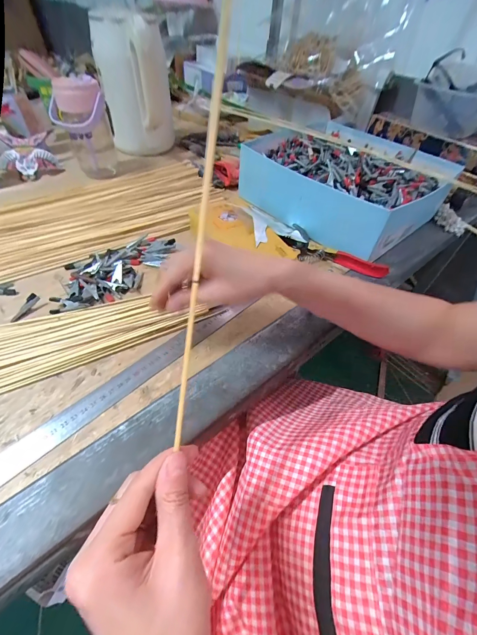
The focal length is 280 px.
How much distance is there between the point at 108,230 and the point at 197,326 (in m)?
0.255

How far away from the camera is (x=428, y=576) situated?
171 millimetres

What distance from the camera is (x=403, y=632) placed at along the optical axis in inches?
7.03

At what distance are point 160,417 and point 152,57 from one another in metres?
0.671

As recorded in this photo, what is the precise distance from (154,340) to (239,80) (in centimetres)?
97.7

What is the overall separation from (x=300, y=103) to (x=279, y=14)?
0.798 feet

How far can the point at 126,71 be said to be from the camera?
562 millimetres

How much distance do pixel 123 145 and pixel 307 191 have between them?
19.80 inches

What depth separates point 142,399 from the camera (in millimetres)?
298

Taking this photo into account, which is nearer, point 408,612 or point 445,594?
point 445,594

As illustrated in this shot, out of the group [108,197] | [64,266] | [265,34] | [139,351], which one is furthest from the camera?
[265,34]

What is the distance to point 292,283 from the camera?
0.903 ft

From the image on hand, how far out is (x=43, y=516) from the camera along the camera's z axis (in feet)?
0.744

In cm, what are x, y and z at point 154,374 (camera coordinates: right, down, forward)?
(-9.5, 6.4, 31.7)

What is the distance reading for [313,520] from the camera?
0.902ft

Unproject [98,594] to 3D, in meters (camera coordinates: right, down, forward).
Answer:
(-0.066, 0.131, 0.133)

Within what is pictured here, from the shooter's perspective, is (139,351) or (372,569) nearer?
(372,569)

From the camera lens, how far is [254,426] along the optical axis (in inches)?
13.38

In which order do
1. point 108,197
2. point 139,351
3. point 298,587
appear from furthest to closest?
1. point 108,197
2. point 139,351
3. point 298,587

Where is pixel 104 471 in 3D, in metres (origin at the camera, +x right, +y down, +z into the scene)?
(-0.119, 0.137, 0.250)

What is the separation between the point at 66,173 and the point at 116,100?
0.191 m

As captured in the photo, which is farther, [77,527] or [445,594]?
[77,527]

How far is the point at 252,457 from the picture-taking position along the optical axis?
30.9 cm
